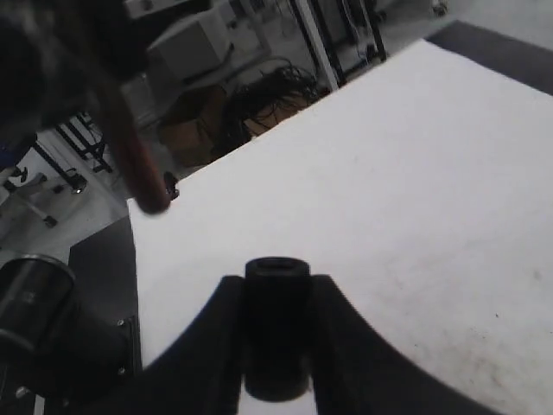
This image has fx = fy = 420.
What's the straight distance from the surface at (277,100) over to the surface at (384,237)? 1.65 m.
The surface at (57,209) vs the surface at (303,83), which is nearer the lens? The surface at (303,83).
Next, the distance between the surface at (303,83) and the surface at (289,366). 2.10 m.
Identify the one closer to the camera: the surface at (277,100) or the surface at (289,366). The surface at (289,366).
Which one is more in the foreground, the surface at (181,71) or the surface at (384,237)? The surface at (384,237).
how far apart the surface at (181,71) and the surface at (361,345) 3.19 m.
